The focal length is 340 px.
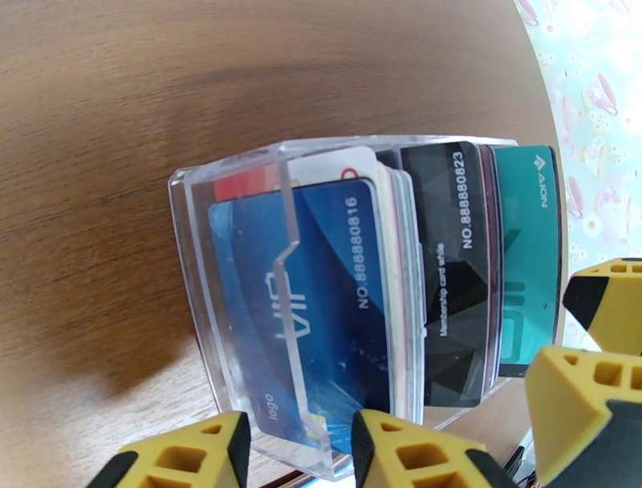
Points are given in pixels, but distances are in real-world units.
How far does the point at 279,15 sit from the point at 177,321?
0.130 m

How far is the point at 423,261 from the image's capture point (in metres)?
0.083

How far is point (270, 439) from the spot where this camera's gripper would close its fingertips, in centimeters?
2.1

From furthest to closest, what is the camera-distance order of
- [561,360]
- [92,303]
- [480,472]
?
[92,303]
[561,360]
[480,472]

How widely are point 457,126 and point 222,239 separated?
16.7 centimetres

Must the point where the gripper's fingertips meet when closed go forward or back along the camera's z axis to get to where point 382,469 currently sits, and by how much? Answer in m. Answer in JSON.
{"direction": "back", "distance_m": 0.031}

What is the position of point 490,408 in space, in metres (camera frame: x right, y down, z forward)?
(0.171, 0.144, 0.251)

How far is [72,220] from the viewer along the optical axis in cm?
8.6

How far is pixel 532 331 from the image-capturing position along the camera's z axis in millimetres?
102

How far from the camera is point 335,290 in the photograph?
0.250 feet

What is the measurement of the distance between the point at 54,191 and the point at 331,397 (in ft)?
0.339

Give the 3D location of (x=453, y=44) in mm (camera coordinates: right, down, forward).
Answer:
(105, -147, 187)

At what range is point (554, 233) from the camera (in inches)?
3.64

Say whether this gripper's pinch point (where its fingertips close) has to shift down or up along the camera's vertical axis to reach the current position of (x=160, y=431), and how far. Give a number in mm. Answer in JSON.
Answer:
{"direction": "down", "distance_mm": 18}

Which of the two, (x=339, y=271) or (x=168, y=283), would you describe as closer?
(x=339, y=271)

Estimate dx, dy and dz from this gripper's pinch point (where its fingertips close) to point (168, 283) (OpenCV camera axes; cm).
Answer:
(-4.8, -3.8, 1.5)

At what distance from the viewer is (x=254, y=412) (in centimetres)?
10.4

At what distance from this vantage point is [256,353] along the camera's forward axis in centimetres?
9.5

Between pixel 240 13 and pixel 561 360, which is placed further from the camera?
pixel 240 13

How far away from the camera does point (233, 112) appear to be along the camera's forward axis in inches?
4.43

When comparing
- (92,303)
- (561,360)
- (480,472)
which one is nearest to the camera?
(480,472)

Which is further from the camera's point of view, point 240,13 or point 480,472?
point 240,13

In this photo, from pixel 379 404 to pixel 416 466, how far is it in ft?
0.068

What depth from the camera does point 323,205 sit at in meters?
0.073

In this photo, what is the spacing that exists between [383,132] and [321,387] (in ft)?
0.389

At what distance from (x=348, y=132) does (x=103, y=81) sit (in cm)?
10.2

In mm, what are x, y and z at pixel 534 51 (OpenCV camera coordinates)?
(312, -273, 308)
